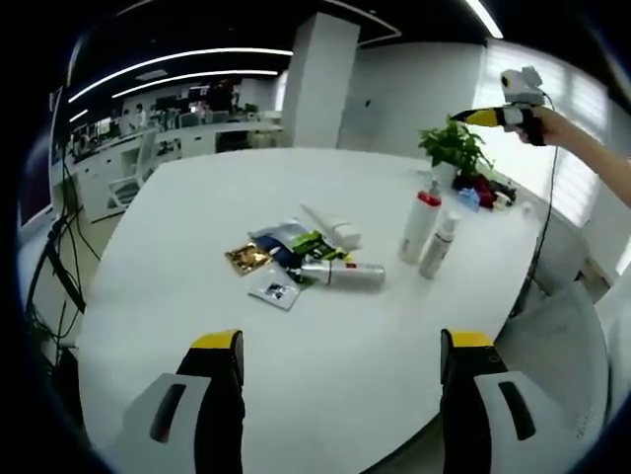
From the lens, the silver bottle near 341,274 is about 28.6 centimeters away.
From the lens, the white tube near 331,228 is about 39.3 centimeters away.
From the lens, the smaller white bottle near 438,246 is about 30.7 centimeters away.
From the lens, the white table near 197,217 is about 38.1 centimeters away.
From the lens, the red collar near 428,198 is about 30.8 centimeters away.
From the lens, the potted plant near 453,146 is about 85.3 centimeters away.
